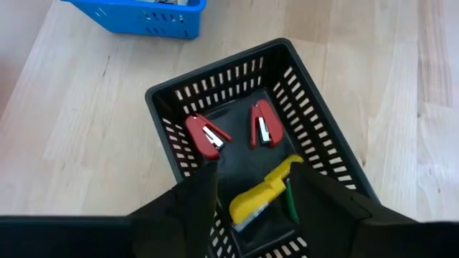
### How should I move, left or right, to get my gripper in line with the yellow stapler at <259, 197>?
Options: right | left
right

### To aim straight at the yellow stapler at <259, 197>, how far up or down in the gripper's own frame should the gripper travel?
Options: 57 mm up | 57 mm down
57 mm down

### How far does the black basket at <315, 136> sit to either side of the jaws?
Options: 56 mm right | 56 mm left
56 mm right

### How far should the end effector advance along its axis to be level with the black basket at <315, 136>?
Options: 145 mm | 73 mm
73 mm

